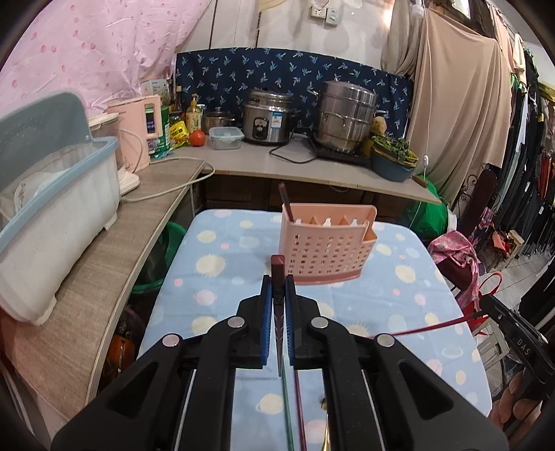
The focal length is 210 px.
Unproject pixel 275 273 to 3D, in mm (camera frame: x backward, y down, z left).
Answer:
(-107, 25, 1)

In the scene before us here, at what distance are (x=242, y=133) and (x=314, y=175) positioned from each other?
1.314 ft

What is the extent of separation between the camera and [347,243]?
36.6 centimetres

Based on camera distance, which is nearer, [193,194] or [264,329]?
[264,329]

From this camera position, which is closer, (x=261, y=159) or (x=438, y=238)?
(x=261, y=159)

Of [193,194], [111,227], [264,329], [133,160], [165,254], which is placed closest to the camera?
[264,329]

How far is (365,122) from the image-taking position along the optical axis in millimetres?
822

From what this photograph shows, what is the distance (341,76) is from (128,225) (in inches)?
49.37

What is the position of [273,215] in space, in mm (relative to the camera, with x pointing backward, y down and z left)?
(-596, -27, 14)

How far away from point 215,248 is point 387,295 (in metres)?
0.395

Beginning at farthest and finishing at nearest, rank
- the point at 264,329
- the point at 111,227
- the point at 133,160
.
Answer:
the point at 133,160 → the point at 111,227 → the point at 264,329

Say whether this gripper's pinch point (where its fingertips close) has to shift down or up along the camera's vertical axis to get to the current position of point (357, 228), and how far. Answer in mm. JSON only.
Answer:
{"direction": "up", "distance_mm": 28}

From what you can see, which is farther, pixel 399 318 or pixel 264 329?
pixel 399 318

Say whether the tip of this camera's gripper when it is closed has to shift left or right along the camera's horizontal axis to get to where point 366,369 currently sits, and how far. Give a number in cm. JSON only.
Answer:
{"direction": "right", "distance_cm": 3.1}

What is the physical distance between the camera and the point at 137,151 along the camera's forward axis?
55.9cm

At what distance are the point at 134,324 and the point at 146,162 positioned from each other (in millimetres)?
528

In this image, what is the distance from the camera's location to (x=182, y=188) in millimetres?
530

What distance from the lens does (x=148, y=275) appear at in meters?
0.563

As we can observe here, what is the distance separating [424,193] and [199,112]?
4.005 feet

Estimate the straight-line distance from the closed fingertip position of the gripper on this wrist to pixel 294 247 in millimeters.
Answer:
229

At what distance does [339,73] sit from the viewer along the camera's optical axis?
96.5 cm

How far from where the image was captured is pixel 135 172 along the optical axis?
580 millimetres

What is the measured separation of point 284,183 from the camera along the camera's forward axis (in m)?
0.852

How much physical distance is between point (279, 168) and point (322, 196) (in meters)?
0.248

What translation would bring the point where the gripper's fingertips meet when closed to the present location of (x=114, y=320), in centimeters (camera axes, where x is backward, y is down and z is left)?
(-9.7, 11.0, 24.6)

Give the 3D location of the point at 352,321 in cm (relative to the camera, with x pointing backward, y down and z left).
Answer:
(-34.7, 17.8, -13.6)

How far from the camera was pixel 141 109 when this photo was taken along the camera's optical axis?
0.504m
